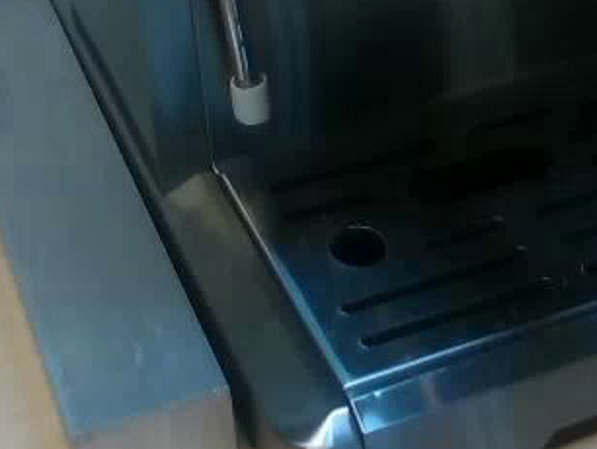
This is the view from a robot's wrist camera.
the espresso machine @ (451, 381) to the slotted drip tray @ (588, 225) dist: 8 centimeters
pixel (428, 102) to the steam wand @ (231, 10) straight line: 10 centimeters
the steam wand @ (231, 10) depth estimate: 39 centimeters
